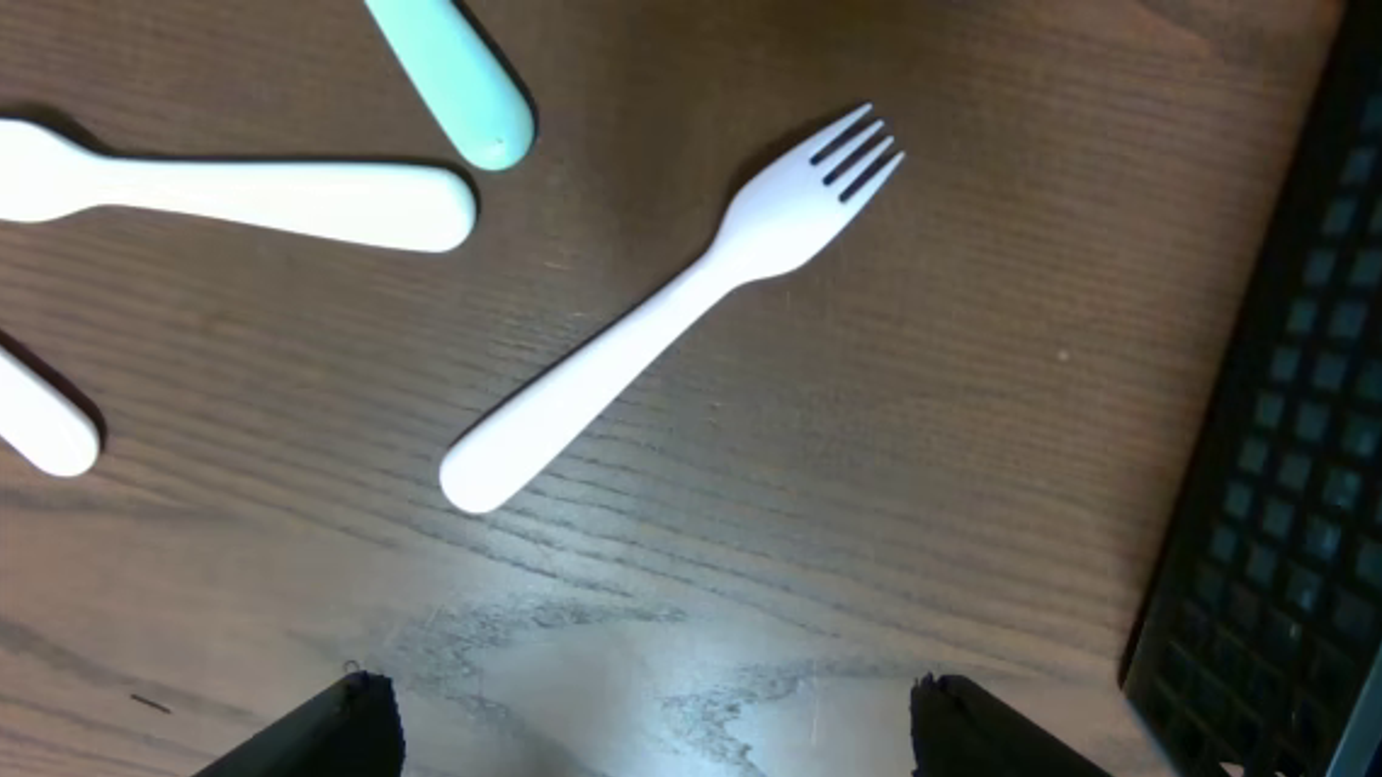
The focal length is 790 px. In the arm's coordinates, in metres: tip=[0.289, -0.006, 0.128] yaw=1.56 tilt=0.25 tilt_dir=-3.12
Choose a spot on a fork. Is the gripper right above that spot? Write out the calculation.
Fork: at (800, 202)
Spot straight below the gripper: (649, 456)
Error right in the picture ≈ 0.039 m
Error up in the picture ≈ 0.071 m
Picture right, in the arm's axes = (cos(yaw), sin(yaw)) = (cos(1.56), sin(1.56)) = (0.011, 1.000)
Picture up, in the arm's axes = (-sin(yaw), cos(yaw)) = (-1.000, 0.011)
Move = error right × picture right + error up × picture up = 0.039 × (0.011, 1.000) + 0.071 × (-1.000, 0.011) = (-0.071, 0.040) m
New position = tip + move = (0.289, -0.006) + (-0.071, 0.040) = (0.218, 0.034) m
Length of the move = √((-0.071)² + 0.040²) = 0.081 m
Lined up (within 0.02 m)? 0.081 ≥ 0.02, so no
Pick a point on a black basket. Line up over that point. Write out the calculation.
Black basket: at (1276, 644)
Spot straight below the gripper: (649, 456)
Error right in the picture ≈ 0.148 m
Error up in the picture ≈ -0.030 m
Picture right, in the arm's axes = (cos(yaw), sin(yaw)) = (cos(1.56), sin(1.56)) = (0.011, 1.000)
Picture up, in the arm's axes = (-sin(yaw), cos(yaw)) = (-1.000, 0.011)
Move = error right × picture right + error up × picture up = 0.148 × (0.011, 1.000) + (-0.030) × (-1.000, 0.011) = (0.032, 0.148) m
New position = tip + move = (0.289, -0.006) + (0.032, 0.148) = (0.321, 0.142) m
Length of the move = √(0.032² + 0.148²) = 0.151 m
Lined up before moving (within 0.02 m)? 0.151 ≥ 0.02, so no
